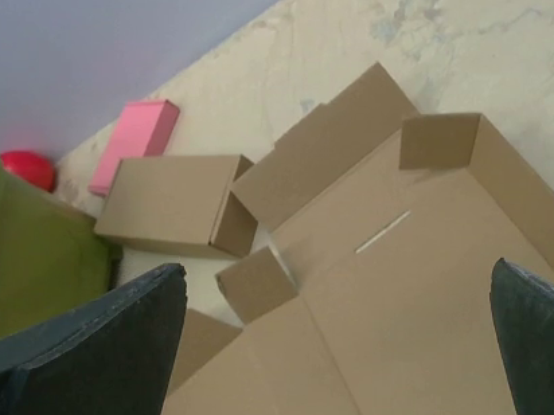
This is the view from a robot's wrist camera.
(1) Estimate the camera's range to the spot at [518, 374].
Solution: From where the picture was taken, the spot at [518, 374] is about 12.0 centimetres away.
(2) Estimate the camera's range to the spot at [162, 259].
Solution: From where the picture was taken, the spot at [162, 259] is about 59.1 centimetres away.
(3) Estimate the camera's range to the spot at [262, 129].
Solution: From where the picture was taken, the spot at [262, 129] is about 58.0 centimetres away.
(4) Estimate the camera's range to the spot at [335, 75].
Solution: From where the picture was taken, the spot at [335, 75] is about 54.7 centimetres away.
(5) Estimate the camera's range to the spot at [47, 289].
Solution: From where the picture was taken, the spot at [47, 289] is about 52.7 centimetres away.
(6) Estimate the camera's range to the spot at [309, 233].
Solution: From where the picture was taken, the spot at [309, 233] is about 48.8 centimetres away.
